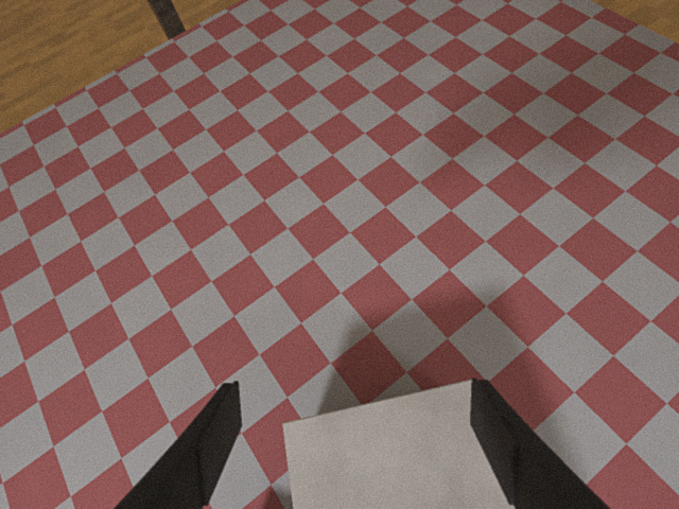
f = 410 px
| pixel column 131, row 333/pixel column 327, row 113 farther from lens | Pixel column 327, row 113 |
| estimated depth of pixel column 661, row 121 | 0.399 m |
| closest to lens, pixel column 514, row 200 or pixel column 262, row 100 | Pixel column 514, row 200 |
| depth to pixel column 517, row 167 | 0.396 m |
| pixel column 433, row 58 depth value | 0.476 m |
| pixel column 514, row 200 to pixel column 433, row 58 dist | 0.210 m |
